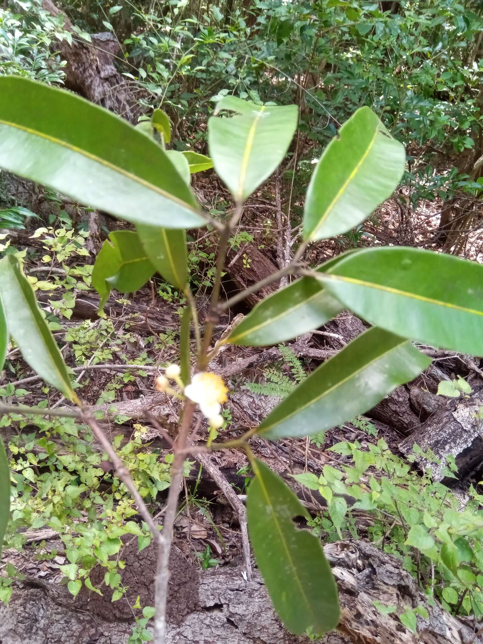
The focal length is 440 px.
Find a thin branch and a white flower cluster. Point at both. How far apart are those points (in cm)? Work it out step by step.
Thin branch: at (233, 503), depth ≈ 65.0 cm
White flower cluster: at (199, 391), depth ≈ 23.1 cm
Gap across the image ≈ 23.4 cm
Depth gap = 65.0 − 23.1 = 41.9 cm
Straight-line distance = √(gap across the image² + depth gap²) = √(23.4² + 41.9²) = 48.0 cm
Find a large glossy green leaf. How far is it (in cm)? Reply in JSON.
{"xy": [289, 556], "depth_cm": 26.4}
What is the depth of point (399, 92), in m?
0.794
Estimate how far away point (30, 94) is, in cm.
23.0
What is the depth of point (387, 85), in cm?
78.2
